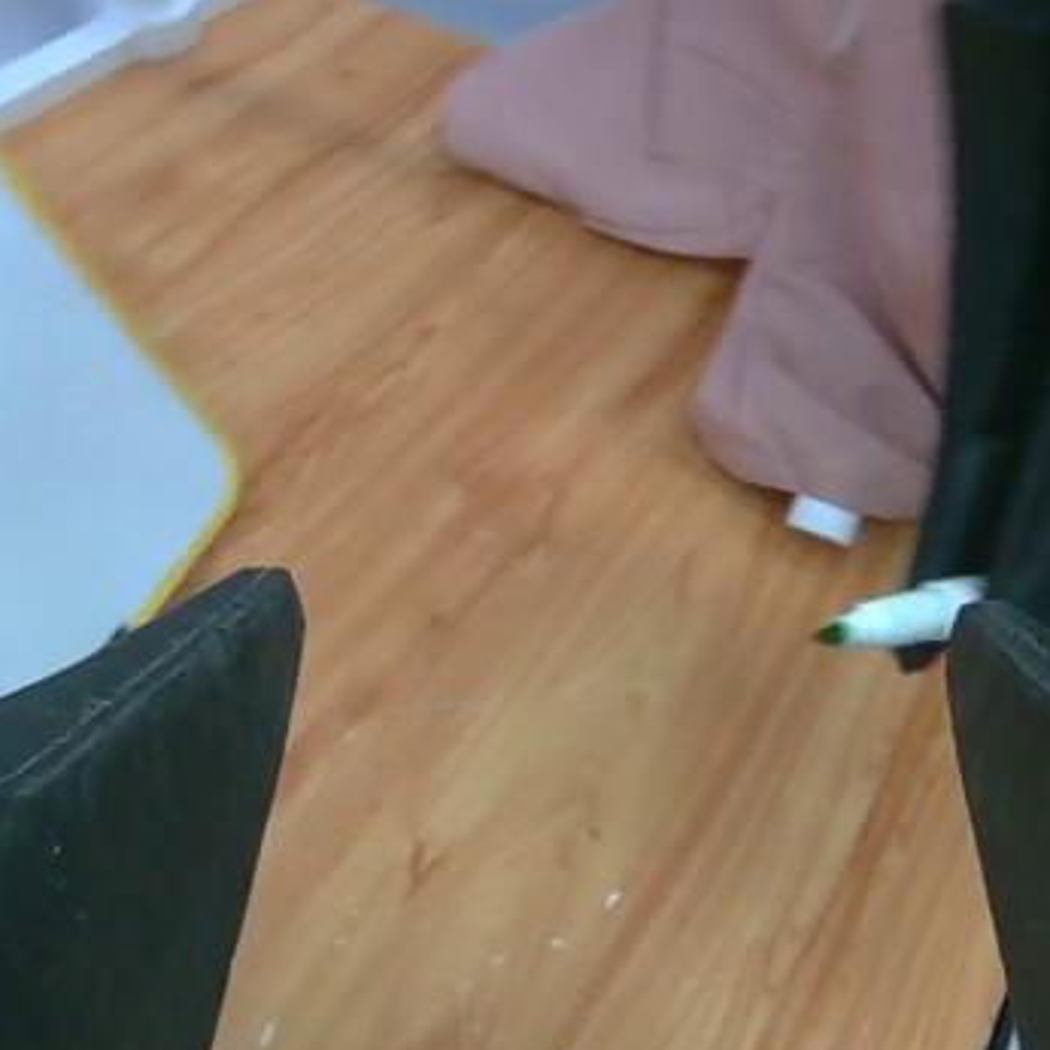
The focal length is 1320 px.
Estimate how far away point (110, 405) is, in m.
0.504
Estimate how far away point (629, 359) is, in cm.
67.7
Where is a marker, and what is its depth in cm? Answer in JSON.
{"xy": [908, 617], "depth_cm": 22.4}
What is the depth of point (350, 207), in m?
0.739
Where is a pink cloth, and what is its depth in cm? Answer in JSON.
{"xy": [738, 138], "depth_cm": 72.8}
